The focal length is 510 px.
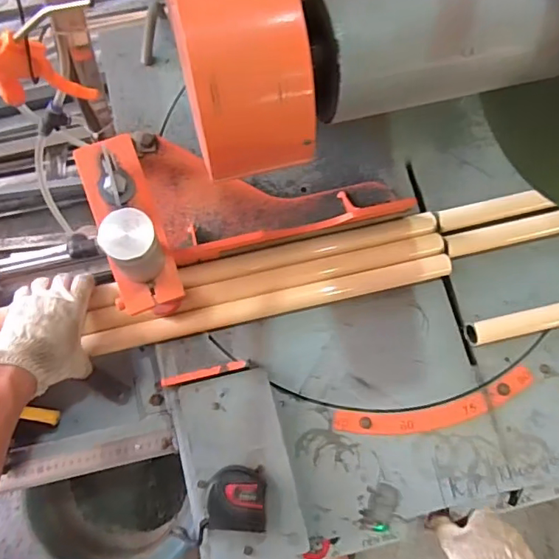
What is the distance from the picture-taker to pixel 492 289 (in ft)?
2.228

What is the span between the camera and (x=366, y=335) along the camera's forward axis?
2.174ft

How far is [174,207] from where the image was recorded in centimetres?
65.3

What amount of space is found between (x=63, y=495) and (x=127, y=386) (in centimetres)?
61.2

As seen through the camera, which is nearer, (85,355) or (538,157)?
(538,157)

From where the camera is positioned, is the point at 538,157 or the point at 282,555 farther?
the point at 282,555

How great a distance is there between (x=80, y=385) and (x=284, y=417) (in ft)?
0.950

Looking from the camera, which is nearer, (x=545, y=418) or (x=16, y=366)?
(x=16, y=366)

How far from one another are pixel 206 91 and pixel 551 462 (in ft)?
2.019

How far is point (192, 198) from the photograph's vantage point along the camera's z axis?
2.157 feet

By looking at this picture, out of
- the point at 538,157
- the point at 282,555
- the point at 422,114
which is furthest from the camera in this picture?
the point at 422,114

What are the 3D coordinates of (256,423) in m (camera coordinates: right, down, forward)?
(-0.028, 0.163, 0.588)

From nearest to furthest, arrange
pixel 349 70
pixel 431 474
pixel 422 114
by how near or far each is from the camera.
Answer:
pixel 349 70 < pixel 431 474 < pixel 422 114

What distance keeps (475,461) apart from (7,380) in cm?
52.5

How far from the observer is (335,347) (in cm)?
65.3

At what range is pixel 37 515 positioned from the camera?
1.089 metres

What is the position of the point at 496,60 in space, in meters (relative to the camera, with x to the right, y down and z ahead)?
(0.133, -0.136, 0.328)

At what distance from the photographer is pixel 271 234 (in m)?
0.618

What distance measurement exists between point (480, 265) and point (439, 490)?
0.276 metres

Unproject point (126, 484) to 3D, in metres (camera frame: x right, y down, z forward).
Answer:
(-0.364, 0.483, 1.204)

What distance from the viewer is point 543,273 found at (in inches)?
27.24

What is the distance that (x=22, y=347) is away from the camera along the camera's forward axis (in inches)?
19.07

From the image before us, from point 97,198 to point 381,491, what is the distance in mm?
456
